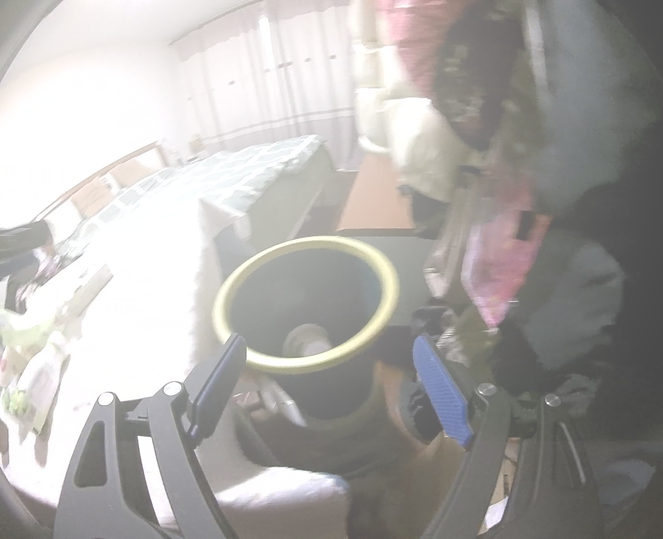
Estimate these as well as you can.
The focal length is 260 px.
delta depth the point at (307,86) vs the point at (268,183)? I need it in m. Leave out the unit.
1.17
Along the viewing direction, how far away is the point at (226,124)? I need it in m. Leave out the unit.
2.72
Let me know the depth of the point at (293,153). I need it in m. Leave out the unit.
1.54
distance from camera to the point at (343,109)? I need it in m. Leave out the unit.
2.43
